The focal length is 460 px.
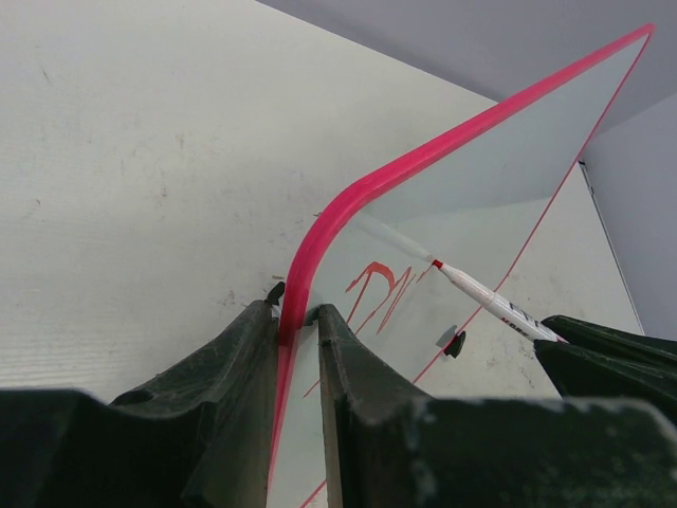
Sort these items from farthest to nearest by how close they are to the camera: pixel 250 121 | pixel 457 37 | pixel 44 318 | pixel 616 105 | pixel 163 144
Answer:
1. pixel 616 105
2. pixel 457 37
3. pixel 250 121
4. pixel 163 144
5. pixel 44 318

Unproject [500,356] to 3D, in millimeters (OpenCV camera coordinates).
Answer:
(197, 125, 569)

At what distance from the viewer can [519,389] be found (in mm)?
566

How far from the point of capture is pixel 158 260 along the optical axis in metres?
0.36

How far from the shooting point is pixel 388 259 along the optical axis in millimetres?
172

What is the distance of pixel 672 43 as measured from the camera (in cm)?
75.4

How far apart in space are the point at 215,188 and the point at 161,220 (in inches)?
2.49

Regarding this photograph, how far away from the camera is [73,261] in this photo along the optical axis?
1.061 ft

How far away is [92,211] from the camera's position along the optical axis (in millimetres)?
345

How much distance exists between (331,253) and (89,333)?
260mm

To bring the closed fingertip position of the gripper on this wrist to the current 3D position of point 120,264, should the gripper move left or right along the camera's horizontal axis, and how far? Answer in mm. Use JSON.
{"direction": "left", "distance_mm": 154}

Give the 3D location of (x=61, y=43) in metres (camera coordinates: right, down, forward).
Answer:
(-0.240, -0.182, 0.382)

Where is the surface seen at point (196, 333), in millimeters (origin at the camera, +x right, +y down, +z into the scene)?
(-114, 64, 357)

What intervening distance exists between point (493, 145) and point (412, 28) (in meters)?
0.52

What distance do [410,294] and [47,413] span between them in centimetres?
20.8

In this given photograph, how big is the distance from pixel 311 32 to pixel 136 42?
241 mm

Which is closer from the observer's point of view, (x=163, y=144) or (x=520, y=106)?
(x=520, y=106)

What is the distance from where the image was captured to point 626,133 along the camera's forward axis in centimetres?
94.6

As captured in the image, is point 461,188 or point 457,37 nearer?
point 461,188

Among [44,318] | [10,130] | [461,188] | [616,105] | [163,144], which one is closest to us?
[461,188]

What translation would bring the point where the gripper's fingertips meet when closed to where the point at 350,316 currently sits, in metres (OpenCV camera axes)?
(0.019, 0.005, 0.025)

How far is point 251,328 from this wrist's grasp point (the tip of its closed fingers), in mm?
37

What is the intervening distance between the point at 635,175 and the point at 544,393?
0.57 meters

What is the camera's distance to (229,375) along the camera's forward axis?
0.08 m

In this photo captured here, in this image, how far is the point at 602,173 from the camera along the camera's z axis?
0.97m

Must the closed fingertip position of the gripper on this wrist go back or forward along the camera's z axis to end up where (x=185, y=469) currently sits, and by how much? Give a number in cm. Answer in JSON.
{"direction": "back", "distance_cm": 9.5}

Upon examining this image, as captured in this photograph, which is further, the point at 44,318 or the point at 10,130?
the point at 10,130
